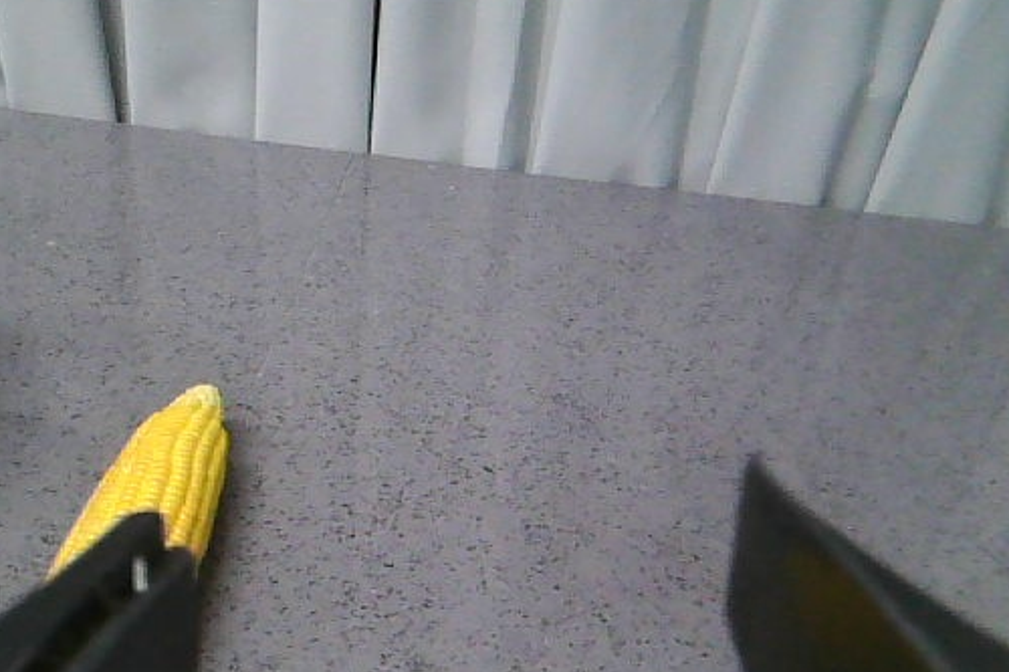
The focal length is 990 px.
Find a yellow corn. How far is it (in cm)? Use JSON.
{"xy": [168, 471], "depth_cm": 38.9}
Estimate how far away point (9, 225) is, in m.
0.635
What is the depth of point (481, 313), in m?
0.595
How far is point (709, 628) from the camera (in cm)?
40.4
